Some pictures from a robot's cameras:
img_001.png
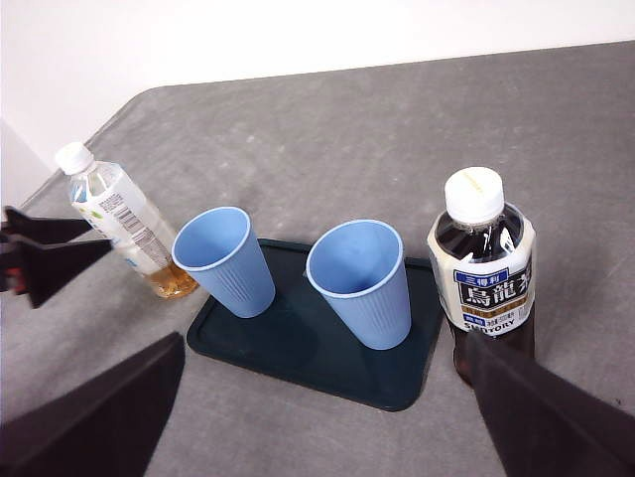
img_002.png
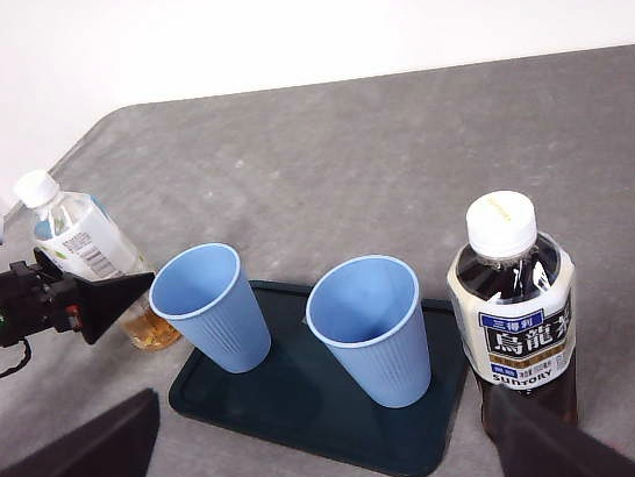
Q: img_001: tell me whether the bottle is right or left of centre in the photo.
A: Left.
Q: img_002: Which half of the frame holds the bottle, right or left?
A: Right.
